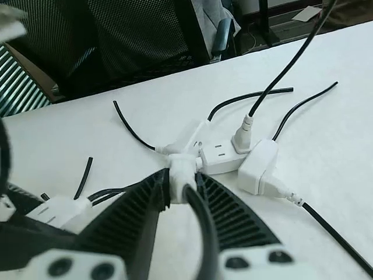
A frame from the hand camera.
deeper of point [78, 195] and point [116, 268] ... point [78, 195]
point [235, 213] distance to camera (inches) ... 4
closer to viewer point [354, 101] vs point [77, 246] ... point [77, 246]
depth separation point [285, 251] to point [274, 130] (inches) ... 9
